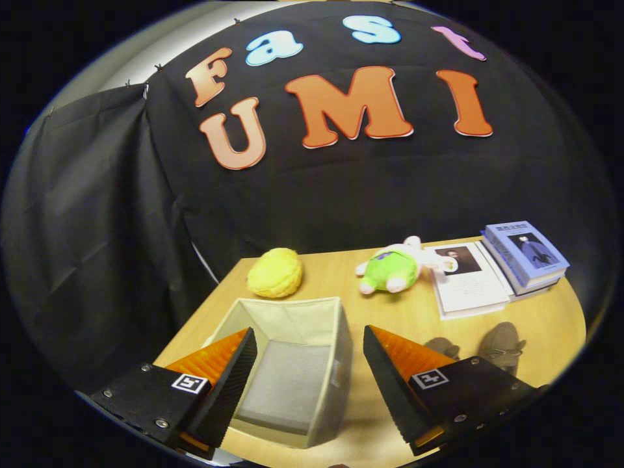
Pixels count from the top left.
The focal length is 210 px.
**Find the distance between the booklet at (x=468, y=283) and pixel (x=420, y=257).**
14.5 cm

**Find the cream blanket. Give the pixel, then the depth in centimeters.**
I can't answer that: there isn't a cream blanket in the photo.

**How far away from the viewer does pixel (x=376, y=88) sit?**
50.4 cm

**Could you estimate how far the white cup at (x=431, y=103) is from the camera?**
I can't see the white cup here.

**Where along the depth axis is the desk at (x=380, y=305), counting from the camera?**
45.1 cm

